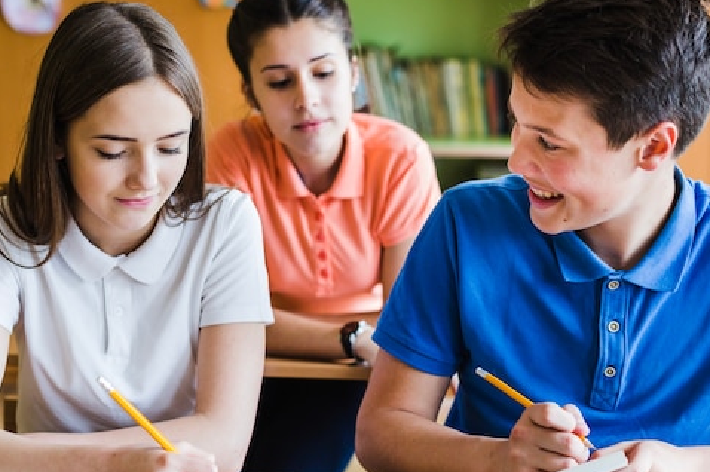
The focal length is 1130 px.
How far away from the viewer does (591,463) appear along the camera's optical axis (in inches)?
46.2

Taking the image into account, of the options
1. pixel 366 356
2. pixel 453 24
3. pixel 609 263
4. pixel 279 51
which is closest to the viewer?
pixel 609 263

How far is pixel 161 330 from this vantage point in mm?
1607

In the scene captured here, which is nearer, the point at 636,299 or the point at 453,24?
the point at 636,299

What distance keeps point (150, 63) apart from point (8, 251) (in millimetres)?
324

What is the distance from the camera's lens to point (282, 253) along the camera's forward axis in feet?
7.89

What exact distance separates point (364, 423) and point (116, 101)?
540mm

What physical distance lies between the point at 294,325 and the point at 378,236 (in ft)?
1.23

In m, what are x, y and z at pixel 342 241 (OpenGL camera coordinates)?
(-0.03, -0.01, -2.41)

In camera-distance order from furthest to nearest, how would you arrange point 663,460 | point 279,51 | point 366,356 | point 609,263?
1. point 279,51
2. point 366,356
3. point 609,263
4. point 663,460

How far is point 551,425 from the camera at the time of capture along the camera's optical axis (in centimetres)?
121

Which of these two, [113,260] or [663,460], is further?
[113,260]

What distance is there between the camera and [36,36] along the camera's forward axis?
13.5 feet

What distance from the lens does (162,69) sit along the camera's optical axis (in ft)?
5.12

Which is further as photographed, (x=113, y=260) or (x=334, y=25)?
(x=334, y=25)

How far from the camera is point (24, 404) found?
1.67 metres

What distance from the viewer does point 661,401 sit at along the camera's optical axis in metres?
1.42

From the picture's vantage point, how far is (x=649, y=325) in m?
1.42

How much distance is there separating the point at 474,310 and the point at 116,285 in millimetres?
513

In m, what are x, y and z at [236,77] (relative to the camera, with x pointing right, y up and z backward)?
(-0.42, 0.57, -4.07)

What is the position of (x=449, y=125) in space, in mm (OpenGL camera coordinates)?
(354, 415, -4249)

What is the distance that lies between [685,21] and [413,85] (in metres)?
2.90

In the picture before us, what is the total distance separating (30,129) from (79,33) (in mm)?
151
